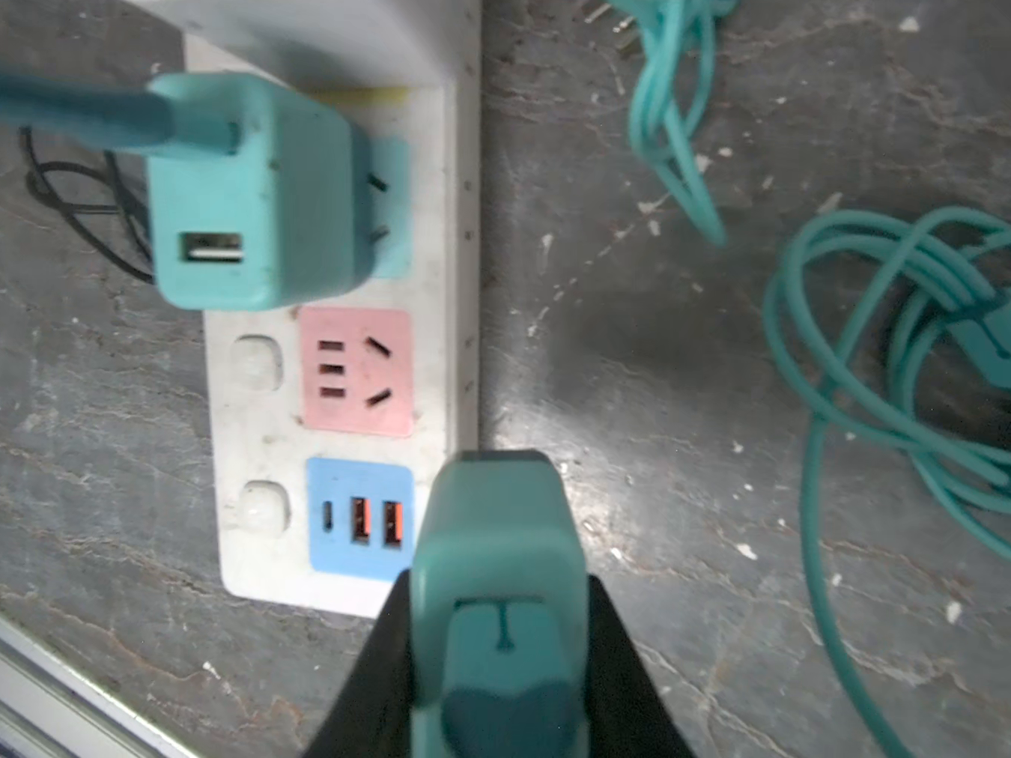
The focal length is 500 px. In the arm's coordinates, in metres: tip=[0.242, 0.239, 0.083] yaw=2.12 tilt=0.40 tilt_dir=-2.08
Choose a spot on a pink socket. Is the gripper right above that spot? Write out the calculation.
Pink socket: at (356, 373)
Where the gripper would land: (544, 444)
Offset right in the image ≈ -0.049 m
Offset up in the image ≈ 0.028 m
Image right, in the arm's axes = (cos(yaw), sin(yaw)) = (cos(2.12), sin(2.12)) = (-0.522, 0.853)
Image up, in the arm's axes = (-sin(yaw), cos(yaw)) = (-0.853, -0.522)
Move = offset right * image right + offset up * image up = -0.049 * (-0.522, 0.853) + 0.028 * (-0.853, -0.522) = (0.002, -0.056) m
Target = tip + move = (0.242, 0.239) + (0.002, -0.056) = (0.244, 0.183) m
Length of the move = sqrt(0.002^2 + (-0.056)^2) = 0.056 m
Lined up (within 0.02 m)? 0.056 >= 0.02, so no
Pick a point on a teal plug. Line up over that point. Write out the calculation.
Teal plug: at (493, 528)
Where the gripper would land: (544, 444)
Offset right in the image ≈ 0.003 m
Offset up in the image ≈ 0.023 m, ignoring height (the point only appears below the landing spot because of the viewpoint)
Image right, in the arm's axes = (cos(yaw), sin(yaw)) = (cos(2.12), sin(2.12)) = (-0.522, 0.853)
Image up, in the arm's axes = (-sin(yaw), cos(yaw)) = (-0.853, -0.522)
Move = offset right * image right + offset up * image up = 0.003 * (-0.522, 0.853) + 0.023 * (-0.853, -0.522) = (-0.021, -0.009) m
Target = tip + move = (0.242, 0.239) + (-0.021, -0.009) = (0.221, 0.230) m
Length of the move = sqrt((-0.021)^2 + (-0.009)^2) = 0.023 m
Already lined up (within 0.02 m)? 0.023 >= 0.02, so no
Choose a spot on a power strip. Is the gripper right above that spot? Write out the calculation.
Power strip: at (252, 419)
Where the gripper would land: (544, 444)
Offset right in the image ≈ -0.084 m
Offset up in the image ≈ 0.013 m
Image right, in the arm's axes = (cos(yaw), sin(yaw)) = (cos(2.12), sin(2.12)) = (-0.522, 0.853)
Image up, in the arm's axes = (-sin(yaw), cos(yaw)) = (-0.853, -0.522)
Move = offset right * image right + offset up * image up = -0.084 * (-0.522, 0.853) + 0.013 * (-0.853, -0.522) = (0.033, -0.078) m
Target = tip + move = (0.242, 0.239) + (0.033, -0.078) = (0.275, 0.161) m
Length of the move = sqrt(0.033^2 + (-0.078)^2) = 0.085 m
Lined up (within 0.02 m)? 0.085 >= 0.02, so no
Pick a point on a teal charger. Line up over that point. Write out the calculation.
Teal charger: at (252, 202)
Where the gripper would land: (544, 444)
Offset right in the image ≈ -0.043 m
Offset up in the image ≈ 0.069 m
Image right, in the arm's axes = (cos(yaw), sin(yaw)) = (cos(2.12), sin(2.12)) = (-0.522, 0.853)
Image up, in the arm's axes = (-sin(yaw), cos(yaw)) = (-0.853, -0.522)
Move = offset right * image right + offset up * image up = -0.043 * (-0.522, 0.853) + 0.069 * (-0.853, -0.522) = (-0.036, -0.073) m
Target = tip + move = (0.242, 0.239) + (-0.036, -0.073) = (0.206, 0.166) m
Length of the move = sqrt((-0.036)^2 + (-0.073)^2) = 0.081 m
Already lined up (within 0.02 m)? 0.081 >= 0.02, so no
